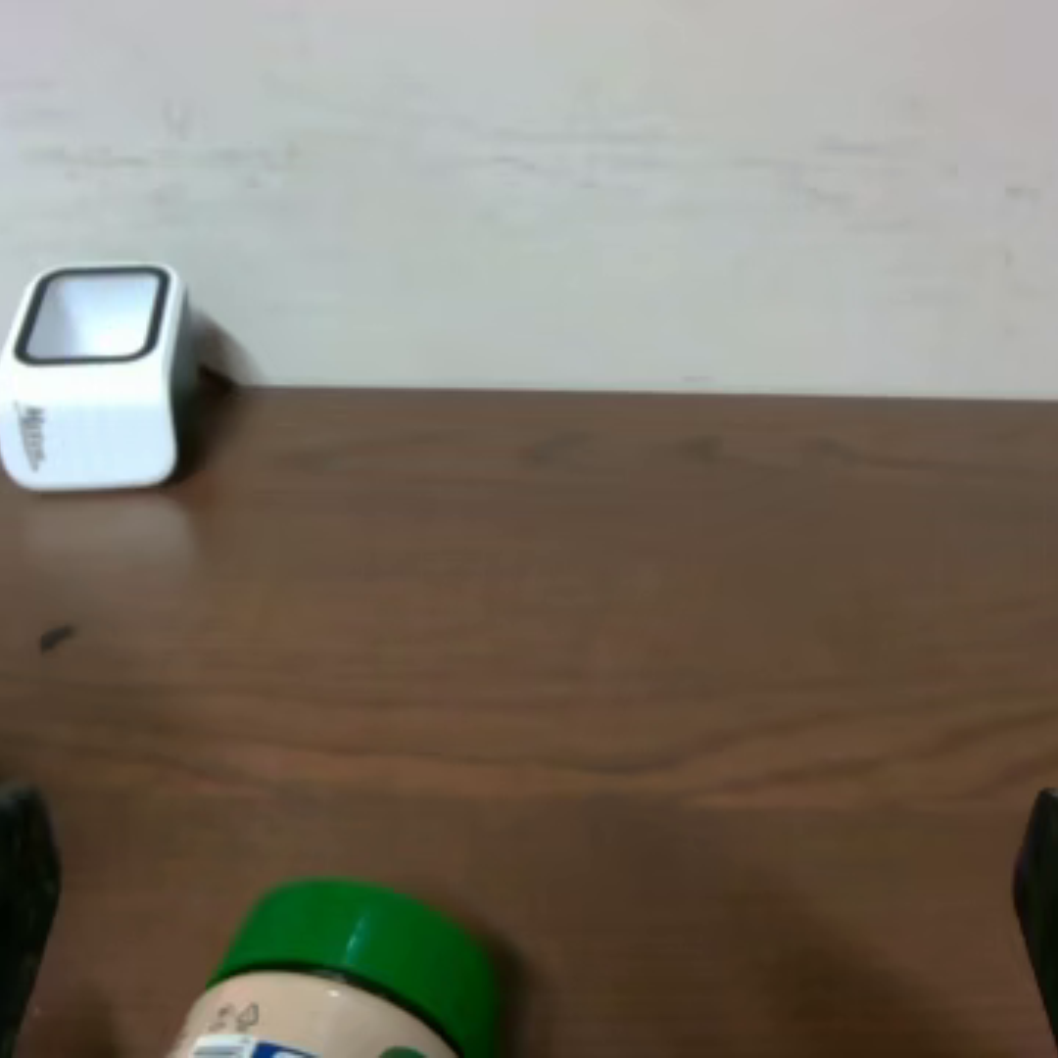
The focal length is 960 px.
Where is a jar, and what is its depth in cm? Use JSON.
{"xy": [354, 980], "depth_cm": 19.5}
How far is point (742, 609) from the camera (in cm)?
41.8
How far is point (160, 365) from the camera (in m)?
0.484
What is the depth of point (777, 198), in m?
0.554
